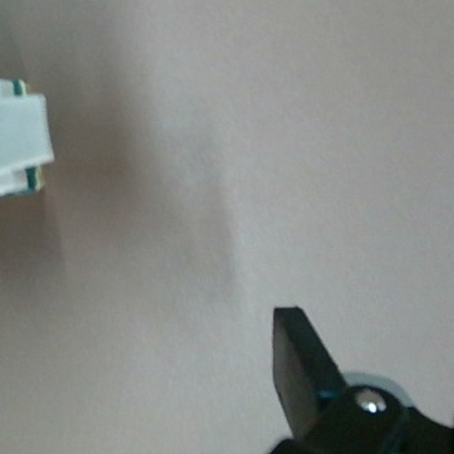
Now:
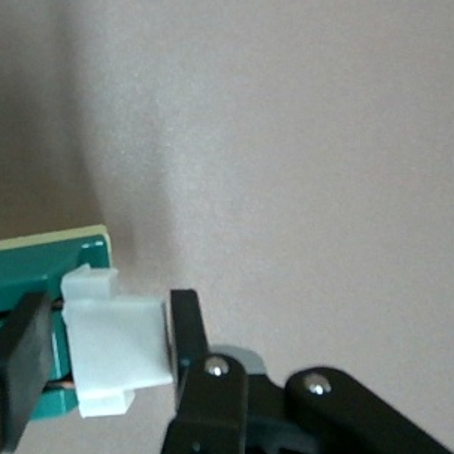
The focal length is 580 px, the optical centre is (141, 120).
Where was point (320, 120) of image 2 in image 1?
out of view
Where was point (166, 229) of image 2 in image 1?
[83, 88]
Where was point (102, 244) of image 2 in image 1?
[14, 82]
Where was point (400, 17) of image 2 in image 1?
out of view
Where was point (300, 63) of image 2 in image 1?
out of view
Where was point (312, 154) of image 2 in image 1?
[213, 23]
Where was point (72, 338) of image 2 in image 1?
out of view
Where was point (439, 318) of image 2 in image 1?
[342, 173]
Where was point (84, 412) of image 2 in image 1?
out of view
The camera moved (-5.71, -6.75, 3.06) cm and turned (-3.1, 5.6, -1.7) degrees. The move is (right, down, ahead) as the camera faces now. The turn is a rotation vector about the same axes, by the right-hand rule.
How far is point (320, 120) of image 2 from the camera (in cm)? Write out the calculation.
In image 1: out of view, so can't triangulate
Estimated depth ≈ 21.9 cm
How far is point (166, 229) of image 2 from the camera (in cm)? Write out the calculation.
In image 1: (83, 88)
Lens distortion: small
With the camera's turn undone = (83, 88) rotated by (3.1, -5.6, 1.7) degrees = (26, 53)
Parallax in y = 53 - 229 = -176 px
Pixels from centre = 53 - 120 = -67 px
Depth = (focal length × move down - pixels from centre × move ahead) / parallax = (580 × (-6.75) - (-67) × 3.06) / (-176) = (-3915 - (-205.02)) / (-176) = -3709.98 / (-176) = 21.1 cm
